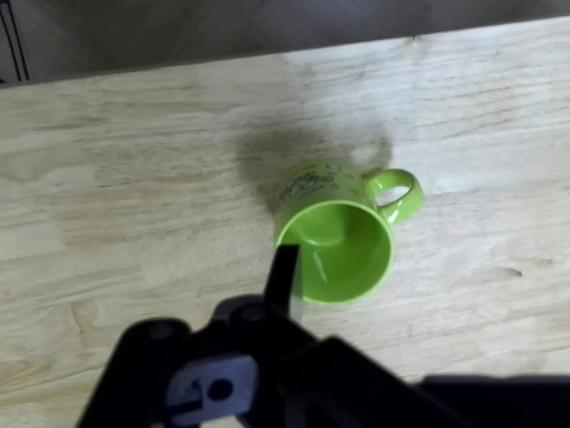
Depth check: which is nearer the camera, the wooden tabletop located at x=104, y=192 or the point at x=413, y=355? The wooden tabletop located at x=104, y=192
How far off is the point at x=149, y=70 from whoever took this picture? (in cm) About 40.4 centimetres
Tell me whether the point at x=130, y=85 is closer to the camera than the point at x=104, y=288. Yes
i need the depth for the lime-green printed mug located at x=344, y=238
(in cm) About 45.4 centimetres
